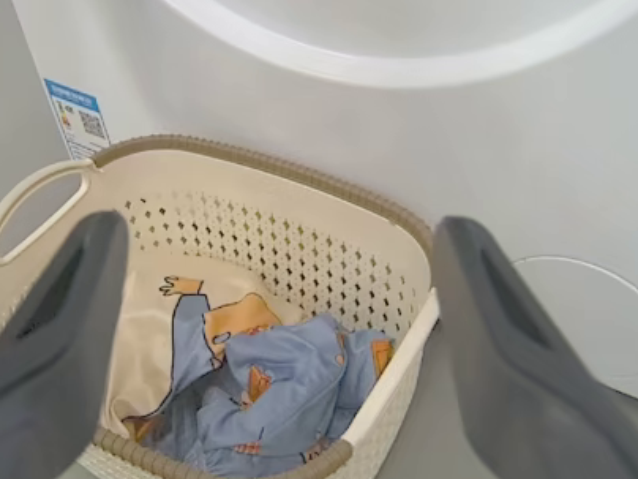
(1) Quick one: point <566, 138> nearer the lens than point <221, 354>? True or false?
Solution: true
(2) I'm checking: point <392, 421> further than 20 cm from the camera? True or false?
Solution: true
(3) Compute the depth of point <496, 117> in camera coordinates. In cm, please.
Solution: 43.7
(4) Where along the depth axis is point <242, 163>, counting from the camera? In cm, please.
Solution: 56.9
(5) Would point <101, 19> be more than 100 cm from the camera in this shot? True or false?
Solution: false
